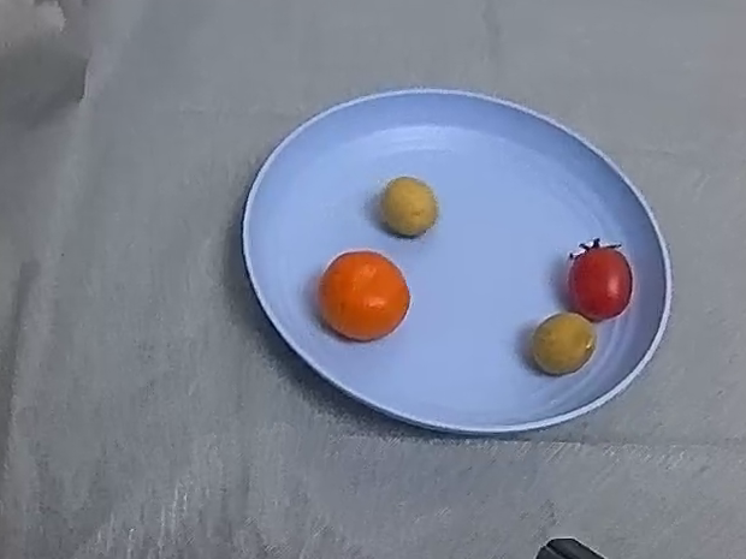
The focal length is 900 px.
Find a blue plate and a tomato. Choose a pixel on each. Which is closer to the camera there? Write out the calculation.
Blue plate: pixel (333, 153), depth: about 43.2 cm
Tomato: pixel (601, 281), depth: about 37.5 cm
Comparison: 37.5 < 43.2
Answer: tomato
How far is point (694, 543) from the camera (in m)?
0.33
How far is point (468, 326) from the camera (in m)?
0.39
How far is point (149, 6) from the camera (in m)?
0.53
